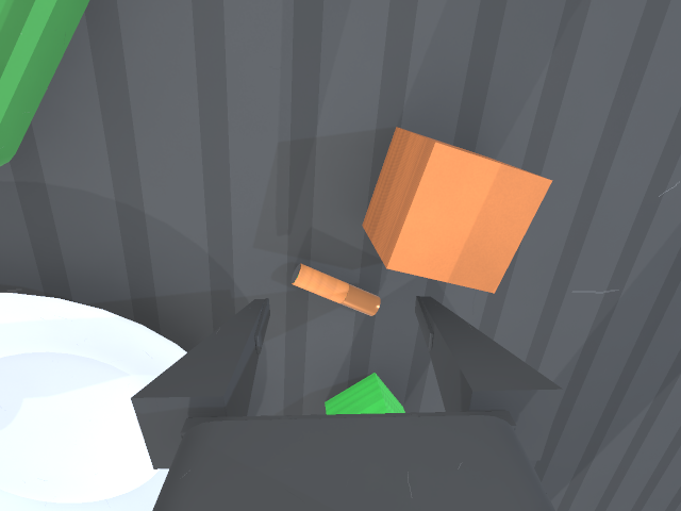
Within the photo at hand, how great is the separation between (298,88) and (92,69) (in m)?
0.075

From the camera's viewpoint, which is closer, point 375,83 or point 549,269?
point 375,83

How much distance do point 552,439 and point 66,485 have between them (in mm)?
302

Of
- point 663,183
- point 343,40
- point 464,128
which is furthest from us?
point 663,183

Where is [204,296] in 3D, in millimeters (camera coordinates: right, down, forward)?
(-65, 19, 182)

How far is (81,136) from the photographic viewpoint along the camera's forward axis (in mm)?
148

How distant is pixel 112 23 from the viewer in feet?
0.441

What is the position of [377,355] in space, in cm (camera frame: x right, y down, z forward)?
(2.0, 5.5, 21.2)

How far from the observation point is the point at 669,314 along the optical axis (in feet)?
0.756

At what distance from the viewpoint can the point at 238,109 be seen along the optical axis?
15.1cm

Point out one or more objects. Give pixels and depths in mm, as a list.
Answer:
- battery [335, 290]: 179 mm
- plate [75, 407]: 193 mm
- block [450, 212]: 132 mm

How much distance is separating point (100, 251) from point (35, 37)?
0.082 m

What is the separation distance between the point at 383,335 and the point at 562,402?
0.139 meters

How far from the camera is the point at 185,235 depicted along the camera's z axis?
16.9cm

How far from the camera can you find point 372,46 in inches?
5.86

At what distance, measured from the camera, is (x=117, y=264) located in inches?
6.70

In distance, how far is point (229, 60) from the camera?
144 mm
